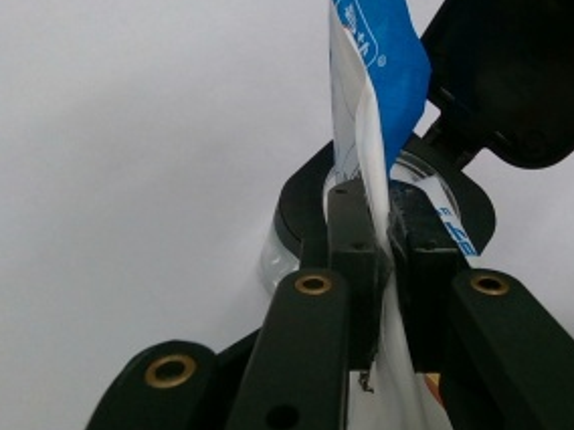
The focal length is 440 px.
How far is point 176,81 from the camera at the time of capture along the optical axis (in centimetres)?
27.4

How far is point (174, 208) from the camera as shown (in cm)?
23.9

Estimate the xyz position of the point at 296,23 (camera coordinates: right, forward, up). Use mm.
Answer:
(7, 314, 138)

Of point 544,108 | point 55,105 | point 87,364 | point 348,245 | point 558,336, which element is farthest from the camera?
point 55,105

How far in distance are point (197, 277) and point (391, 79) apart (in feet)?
0.488

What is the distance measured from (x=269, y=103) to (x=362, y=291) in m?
0.216

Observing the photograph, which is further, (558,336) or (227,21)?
(227,21)

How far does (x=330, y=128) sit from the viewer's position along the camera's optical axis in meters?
0.279

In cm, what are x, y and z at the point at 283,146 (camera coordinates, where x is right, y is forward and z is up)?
(-0.1, 26.7, 4.2)

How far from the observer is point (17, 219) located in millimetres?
224

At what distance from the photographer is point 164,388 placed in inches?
2.27

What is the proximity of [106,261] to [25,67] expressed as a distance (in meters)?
0.128

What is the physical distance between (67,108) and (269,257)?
14.5cm

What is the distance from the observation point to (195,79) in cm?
27.8

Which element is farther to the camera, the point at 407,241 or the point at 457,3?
the point at 457,3

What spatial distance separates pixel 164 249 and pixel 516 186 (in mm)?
227

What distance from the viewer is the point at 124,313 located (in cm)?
21.3

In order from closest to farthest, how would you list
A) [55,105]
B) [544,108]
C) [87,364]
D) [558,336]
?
[558,336] → [544,108] → [87,364] → [55,105]

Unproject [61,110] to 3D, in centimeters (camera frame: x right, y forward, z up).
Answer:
(-12.4, 25.4, 5.8)

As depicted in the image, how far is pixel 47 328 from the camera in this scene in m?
0.206

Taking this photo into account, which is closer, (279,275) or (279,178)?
(279,275)

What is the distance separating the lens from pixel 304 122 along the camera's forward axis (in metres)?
0.277

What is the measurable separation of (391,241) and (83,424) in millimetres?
167
